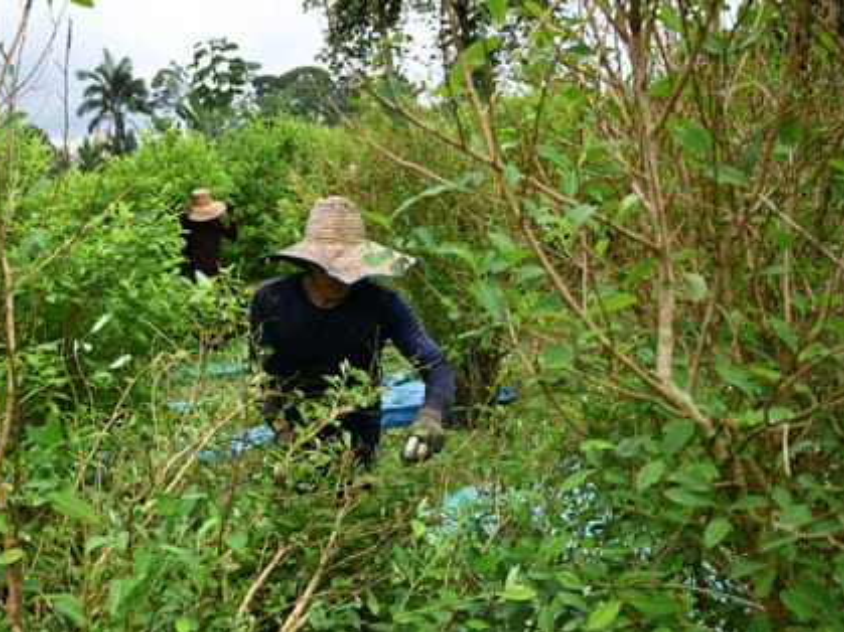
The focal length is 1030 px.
Q: Find the depth of the person in straw hat @ (343, 333). (Unit: metres) Answer in JSON.
A: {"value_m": 2.98}
Q: What's the person in straw hat @ (343, 333)'s width (metres)? Answer in JSON.
A: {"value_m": 0.47}
